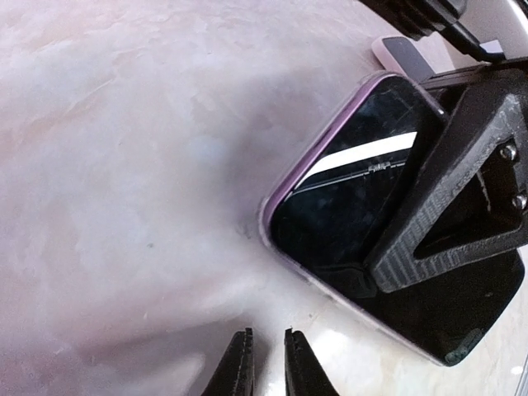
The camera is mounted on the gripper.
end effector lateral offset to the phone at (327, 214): right by 1.8 cm
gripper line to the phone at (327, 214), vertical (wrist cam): up by 4.5 cm
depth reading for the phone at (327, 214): 8.7 cm
